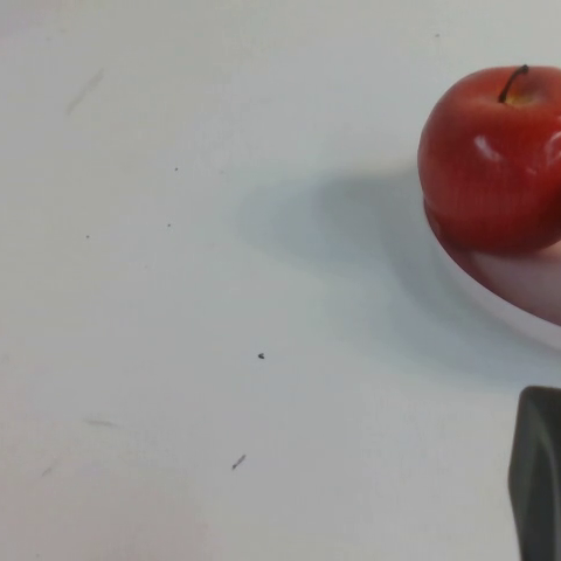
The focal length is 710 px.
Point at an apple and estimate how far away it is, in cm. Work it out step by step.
Pixel: (514, 139)
Edges: (514, 67), (514, 251)
Apparent size = 251 - 67 = 184 px
Physical size ≈ 7.9 cm
Distance from the camera = focal length · physical size / apparent size = 710 · 7.9 / 184 = 30.5 cm
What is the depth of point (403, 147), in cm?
41.2
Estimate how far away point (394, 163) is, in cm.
39.9
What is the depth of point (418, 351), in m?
0.29
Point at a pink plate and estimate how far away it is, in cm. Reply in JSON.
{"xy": [525, 291], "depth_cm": 30.9}
